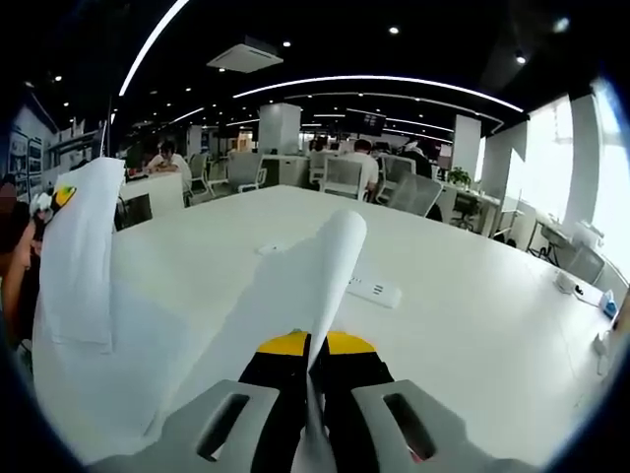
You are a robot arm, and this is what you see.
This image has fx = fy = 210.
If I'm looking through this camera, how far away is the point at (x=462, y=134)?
Approximately 3799 mm

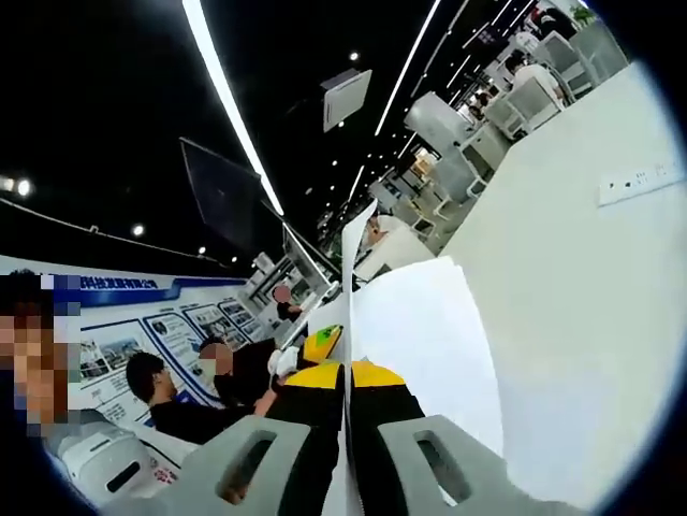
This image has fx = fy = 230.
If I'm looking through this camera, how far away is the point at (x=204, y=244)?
Approximately 3570 mm

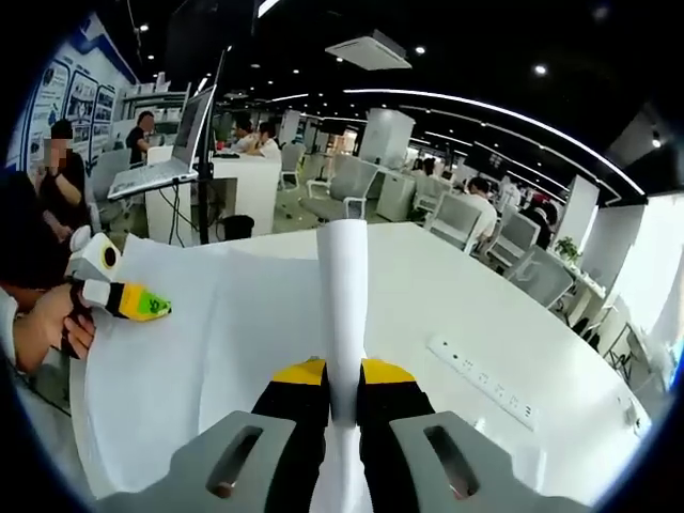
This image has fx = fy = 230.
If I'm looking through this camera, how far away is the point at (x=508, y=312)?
Approximately 507 mm

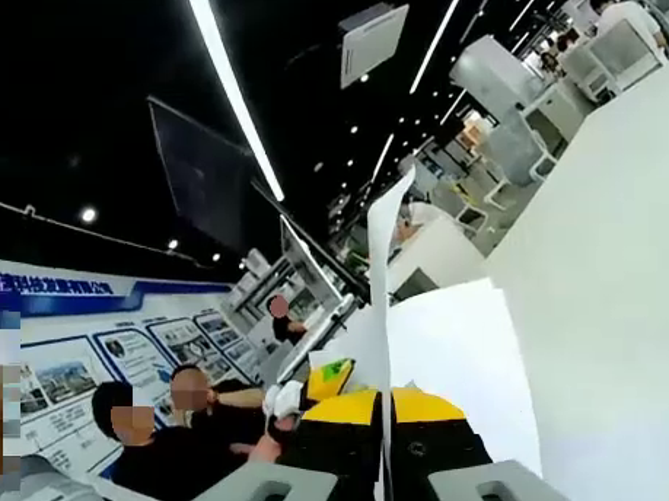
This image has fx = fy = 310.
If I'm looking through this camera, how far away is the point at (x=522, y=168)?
Approximately 1900 mm

